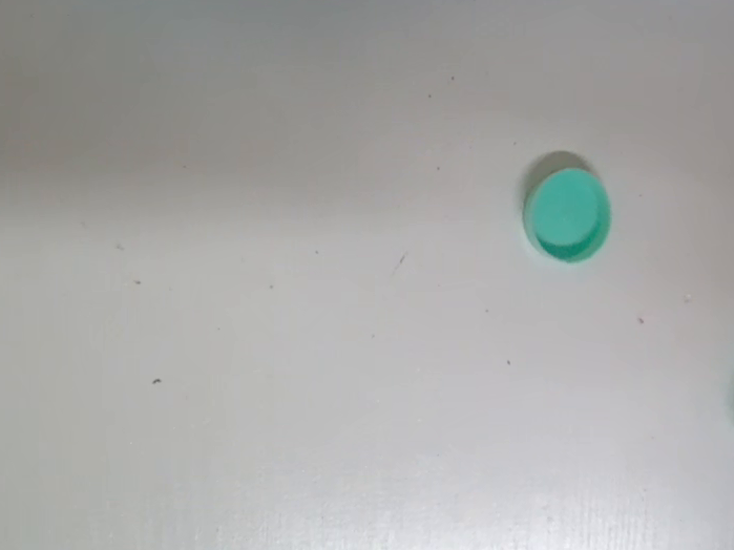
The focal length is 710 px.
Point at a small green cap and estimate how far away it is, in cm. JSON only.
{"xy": [570, 198], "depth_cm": 21.7}
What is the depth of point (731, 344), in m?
0.242
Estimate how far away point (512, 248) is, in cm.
21.7
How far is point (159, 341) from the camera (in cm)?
19.4
